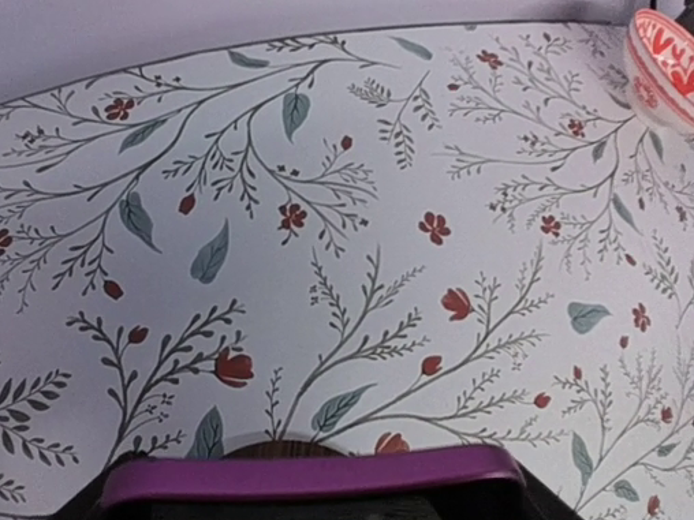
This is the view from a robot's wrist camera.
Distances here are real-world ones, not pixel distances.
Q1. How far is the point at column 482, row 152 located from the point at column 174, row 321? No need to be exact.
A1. about 188 mm

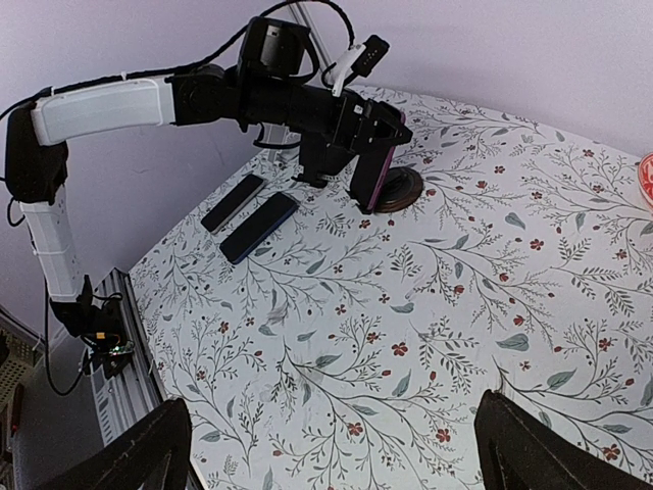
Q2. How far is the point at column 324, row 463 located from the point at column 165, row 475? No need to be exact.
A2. about 276 mm

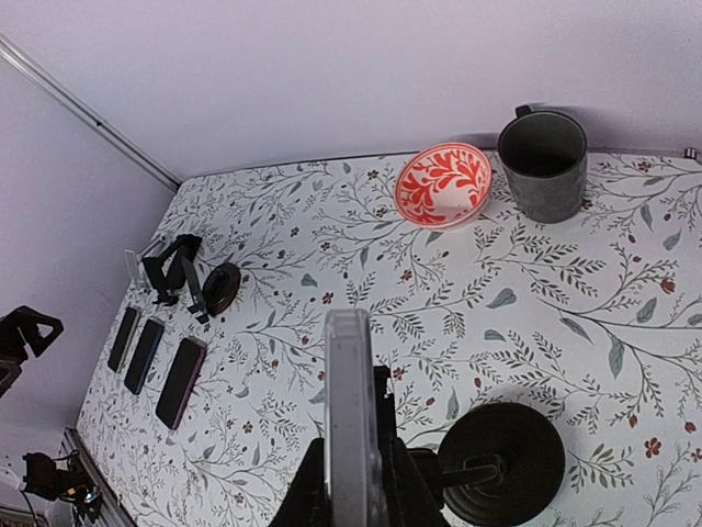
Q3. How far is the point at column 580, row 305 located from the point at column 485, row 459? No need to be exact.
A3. about 170 mm

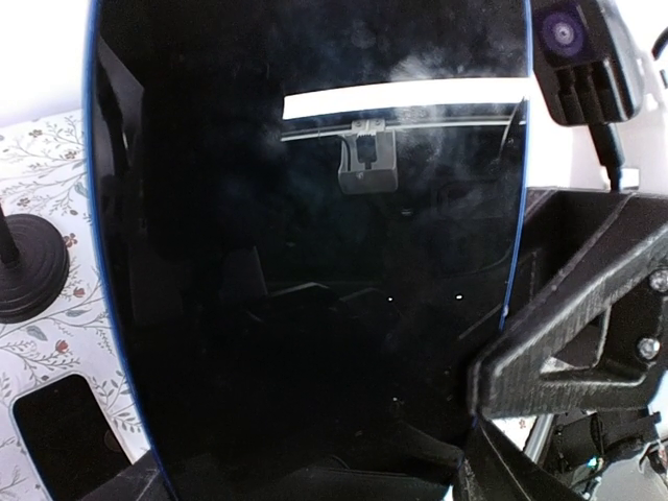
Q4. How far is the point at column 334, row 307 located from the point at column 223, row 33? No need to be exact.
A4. about 43 mm

